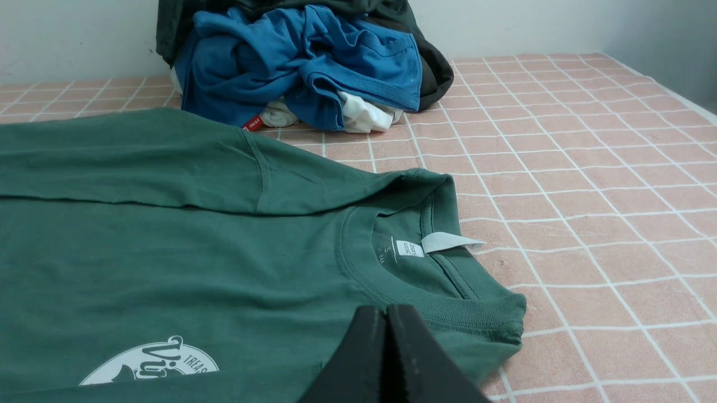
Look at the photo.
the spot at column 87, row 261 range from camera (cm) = 37.4
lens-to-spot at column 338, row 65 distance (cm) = 52.4
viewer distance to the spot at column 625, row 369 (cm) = 29.4
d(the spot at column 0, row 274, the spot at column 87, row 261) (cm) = 5.7
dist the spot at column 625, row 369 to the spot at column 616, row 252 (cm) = 11.4
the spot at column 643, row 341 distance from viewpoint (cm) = 31.1
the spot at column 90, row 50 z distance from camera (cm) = 68.4
